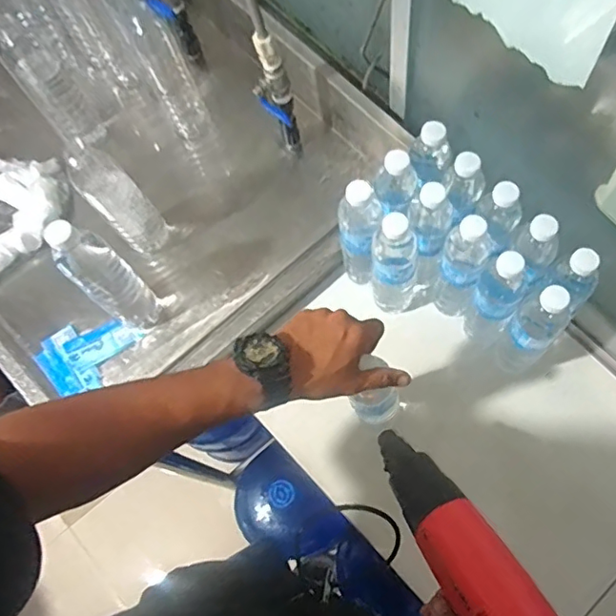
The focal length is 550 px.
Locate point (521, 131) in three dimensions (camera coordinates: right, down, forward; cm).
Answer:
(27.0, -22.1, 68.4)

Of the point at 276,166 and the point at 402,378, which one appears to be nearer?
the point at 402,378

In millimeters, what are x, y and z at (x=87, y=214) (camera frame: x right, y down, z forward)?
(-339, -141, 934)

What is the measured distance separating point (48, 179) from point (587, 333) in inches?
33.54

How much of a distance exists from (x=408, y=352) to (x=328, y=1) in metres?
0.554

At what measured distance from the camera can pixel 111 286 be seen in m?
0.730

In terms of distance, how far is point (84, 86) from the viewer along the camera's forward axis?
106.7 cm

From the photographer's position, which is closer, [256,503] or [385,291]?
[385,291]

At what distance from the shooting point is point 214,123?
96.0 cm

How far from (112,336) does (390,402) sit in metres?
0.422

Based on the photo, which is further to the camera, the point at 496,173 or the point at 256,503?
the point at 256,503

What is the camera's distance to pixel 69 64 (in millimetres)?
1040

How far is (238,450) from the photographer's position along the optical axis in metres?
1.428

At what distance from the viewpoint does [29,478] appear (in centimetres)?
44.4

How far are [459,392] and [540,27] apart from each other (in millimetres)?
452

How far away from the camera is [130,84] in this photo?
1.012m

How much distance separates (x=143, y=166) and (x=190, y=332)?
1.031 feet

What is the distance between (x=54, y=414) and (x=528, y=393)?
0.605 metres

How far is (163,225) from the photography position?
87.0 cm

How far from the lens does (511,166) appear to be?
0.704 m

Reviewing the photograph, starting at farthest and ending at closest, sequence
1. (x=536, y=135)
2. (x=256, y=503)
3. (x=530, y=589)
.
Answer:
(x=256, y=503) → (x=536, y=135) → (x=530, y=589)

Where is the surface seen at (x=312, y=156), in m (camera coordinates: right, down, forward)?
(0.012, -0.237, 0.909)

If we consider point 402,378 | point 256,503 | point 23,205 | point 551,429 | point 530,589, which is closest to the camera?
point 530,589
